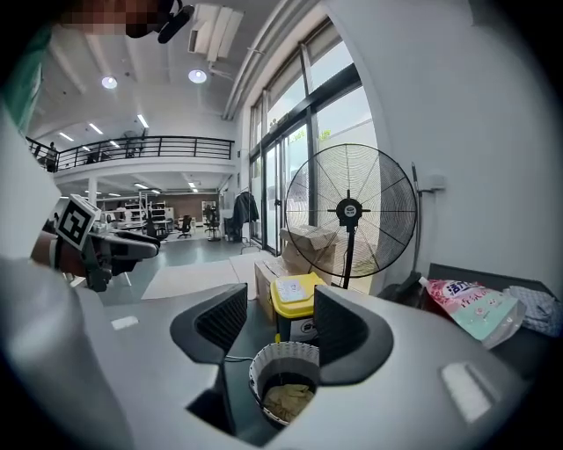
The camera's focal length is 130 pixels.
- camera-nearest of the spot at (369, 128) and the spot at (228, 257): the spot at (369, 128)
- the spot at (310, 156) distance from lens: 6 feet
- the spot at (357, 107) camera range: 3 feet
